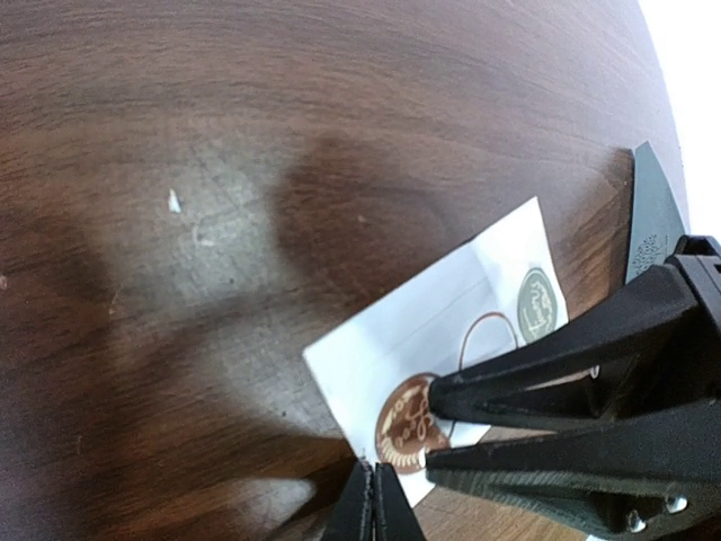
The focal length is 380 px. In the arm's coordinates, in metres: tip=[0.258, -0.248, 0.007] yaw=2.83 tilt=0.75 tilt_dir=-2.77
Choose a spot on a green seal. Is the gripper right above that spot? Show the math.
Green seal: at (536, 298)
Where the gripper would land: (365, 473)
Offset right in the picture ≈ 0.084 m
Offset up in the picture ≈ 0.047 m
Picture right, in the arm's axes = (cos(yaw), sin(yaw)) = (cos(2.83), sin(2.83)) = (-0.952, 0.307)
Picture up, in the arm's axes = (-sin(yaw), cos(yaw)) = (-0.307, -0.952)
Move = offset right × picture right + offset up × picture up = 0.084 × (-0.952, 0.307) + 0.047 × (-0.307, -0.952) = (-0.094, -0.019) m
Target = tip + move = (0.258, -0.248) + (-0.094, -0.019) = (0.164, -0.267) m
Length of the move = √((-0.094)² + (-0.019)²) = 0.096 m
Lined up (within 0.02 m)? 0.096 ≥ 0.02, so no
